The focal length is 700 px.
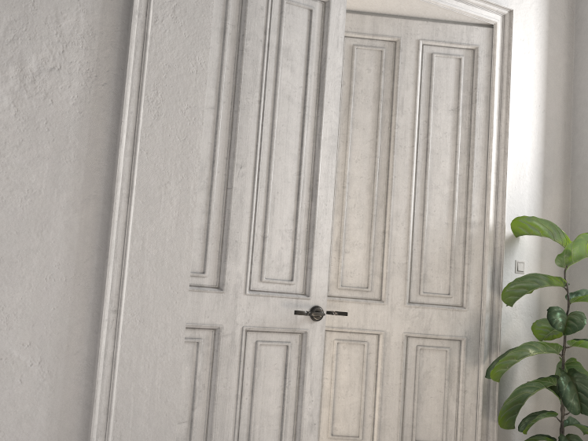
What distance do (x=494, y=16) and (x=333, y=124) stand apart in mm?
1396

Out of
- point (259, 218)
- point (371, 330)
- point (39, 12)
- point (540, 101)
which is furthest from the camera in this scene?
point (540, 101)

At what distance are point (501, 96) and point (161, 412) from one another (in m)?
2.75

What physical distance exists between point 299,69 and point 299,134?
0.34 meters

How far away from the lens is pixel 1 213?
2.85 metres

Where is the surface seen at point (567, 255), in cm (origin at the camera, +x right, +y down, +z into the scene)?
(153, 20, 399)

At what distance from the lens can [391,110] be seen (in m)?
4.25

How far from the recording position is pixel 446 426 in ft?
13.5

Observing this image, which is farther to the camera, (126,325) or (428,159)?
(428,159)

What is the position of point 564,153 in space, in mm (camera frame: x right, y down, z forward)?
(1752, -434, 4613)

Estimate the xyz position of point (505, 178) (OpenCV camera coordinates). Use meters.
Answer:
(1.27, -0.26, 4.27)

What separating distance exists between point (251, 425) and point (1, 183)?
1.64 m

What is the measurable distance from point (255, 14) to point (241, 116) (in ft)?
1.77

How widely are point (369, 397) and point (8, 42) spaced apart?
8.86ft

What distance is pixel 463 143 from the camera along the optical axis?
4.29m

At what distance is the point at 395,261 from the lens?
4.15 meters

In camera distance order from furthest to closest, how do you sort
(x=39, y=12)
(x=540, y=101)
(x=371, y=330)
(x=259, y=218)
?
1. (x=540, y=101)
2. (x=371, y=330)
3. (x=259, y=218)
4. (x=39, y=12)

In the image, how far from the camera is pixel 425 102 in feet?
14.1

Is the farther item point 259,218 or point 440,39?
point 440,39

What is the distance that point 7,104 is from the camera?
2886 millimetres

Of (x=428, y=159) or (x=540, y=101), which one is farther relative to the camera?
(x=540, y=101)

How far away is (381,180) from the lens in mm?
4207

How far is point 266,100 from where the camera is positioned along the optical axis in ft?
11.7
